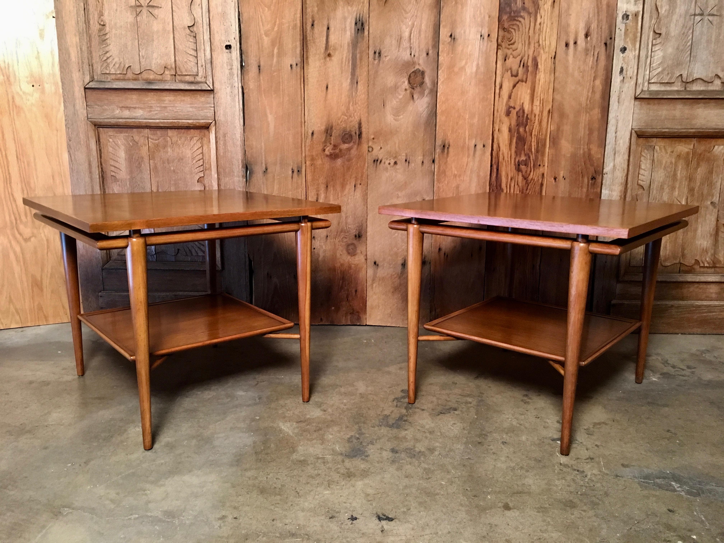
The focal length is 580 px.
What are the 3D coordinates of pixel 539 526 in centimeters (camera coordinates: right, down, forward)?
(44, 64, 144)

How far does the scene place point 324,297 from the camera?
3.00m

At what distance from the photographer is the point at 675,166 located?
2.77 m

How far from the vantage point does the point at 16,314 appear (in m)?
2.89

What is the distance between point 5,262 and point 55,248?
0.76ft

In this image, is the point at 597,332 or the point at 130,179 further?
the point at 130,179

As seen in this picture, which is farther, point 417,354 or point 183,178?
point 183,178

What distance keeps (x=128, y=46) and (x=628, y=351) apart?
2.74 m

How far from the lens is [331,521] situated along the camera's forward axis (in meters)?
1.46

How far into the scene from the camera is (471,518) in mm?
1473

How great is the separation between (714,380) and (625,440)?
0.77 metres

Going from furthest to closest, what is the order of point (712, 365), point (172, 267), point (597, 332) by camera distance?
point (172, 267) → point (712, 365) → point (597, 332)

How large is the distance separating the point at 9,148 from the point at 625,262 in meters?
3.03

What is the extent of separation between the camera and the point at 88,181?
9.26ft

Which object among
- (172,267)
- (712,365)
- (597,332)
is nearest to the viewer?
(597,332)

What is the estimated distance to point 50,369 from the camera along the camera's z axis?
2.40 m

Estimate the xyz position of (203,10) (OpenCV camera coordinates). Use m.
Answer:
(-0.74, -1.22, 2.70)

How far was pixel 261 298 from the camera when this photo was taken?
300 cm

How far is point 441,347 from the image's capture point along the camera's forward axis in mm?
2703

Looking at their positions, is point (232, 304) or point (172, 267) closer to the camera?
point (232, 304)

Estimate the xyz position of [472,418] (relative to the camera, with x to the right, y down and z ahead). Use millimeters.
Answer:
(384, 512, 2004)

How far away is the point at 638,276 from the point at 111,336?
2.43m

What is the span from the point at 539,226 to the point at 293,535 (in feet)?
3.47
